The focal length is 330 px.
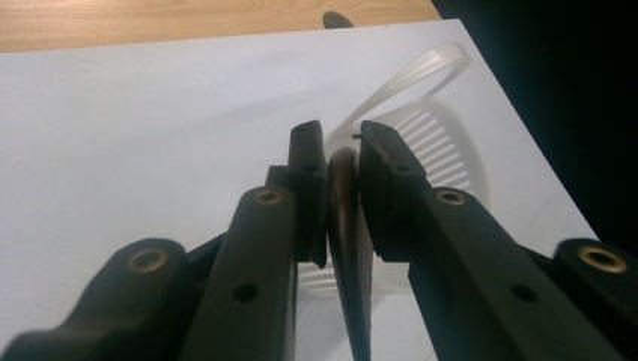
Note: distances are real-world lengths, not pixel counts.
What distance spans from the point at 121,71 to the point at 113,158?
0.203 feet

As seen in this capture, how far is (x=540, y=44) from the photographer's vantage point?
1.667 ft

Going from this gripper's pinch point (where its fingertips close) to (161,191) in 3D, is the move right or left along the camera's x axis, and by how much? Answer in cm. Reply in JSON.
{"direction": "left", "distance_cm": 9.9}

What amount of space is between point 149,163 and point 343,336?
16.9cm

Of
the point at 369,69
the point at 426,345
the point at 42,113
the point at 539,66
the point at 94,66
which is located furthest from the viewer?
the point at 539,66

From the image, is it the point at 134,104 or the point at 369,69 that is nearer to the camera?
the point at 134,104

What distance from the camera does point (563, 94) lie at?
1.695 ft

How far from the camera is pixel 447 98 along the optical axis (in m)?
0.407

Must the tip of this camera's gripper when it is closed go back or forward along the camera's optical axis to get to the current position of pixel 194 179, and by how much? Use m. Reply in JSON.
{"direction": "forward", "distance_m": 0.101}

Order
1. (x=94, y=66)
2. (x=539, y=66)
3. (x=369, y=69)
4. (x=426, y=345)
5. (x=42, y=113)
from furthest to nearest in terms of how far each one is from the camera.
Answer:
1. (x=539, y=66)
2. (x=369, y=69)
3. (x=426, y=345)
4. (x=94, y=66)
5. (x=42, y=113)

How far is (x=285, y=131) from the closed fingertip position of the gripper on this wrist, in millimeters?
159

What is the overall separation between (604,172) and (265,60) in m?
0.563

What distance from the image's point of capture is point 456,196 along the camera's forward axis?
81mm

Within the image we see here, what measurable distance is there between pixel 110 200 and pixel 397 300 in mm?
211

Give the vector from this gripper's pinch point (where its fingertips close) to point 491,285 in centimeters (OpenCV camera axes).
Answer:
(2.4, 2.2, -5.4)

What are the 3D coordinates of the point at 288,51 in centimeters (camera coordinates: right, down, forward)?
(-2.8, -11.6, 29.3)

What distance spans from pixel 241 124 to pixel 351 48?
16.7 cm

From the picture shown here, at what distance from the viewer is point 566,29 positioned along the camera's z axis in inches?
19.15

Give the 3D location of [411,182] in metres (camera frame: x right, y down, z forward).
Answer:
(0.023, 0.001, 0.083)

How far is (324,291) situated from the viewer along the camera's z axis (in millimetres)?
217

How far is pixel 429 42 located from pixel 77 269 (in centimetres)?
44.5

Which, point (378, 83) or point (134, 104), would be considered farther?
point (378, 83)

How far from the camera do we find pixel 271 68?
276mm

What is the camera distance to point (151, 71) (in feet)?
0.722

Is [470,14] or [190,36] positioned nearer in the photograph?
[190,36]

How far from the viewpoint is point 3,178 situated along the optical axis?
0.525 feet

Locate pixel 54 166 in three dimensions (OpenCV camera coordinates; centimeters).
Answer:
(-14.1, -0.8, 17.2)
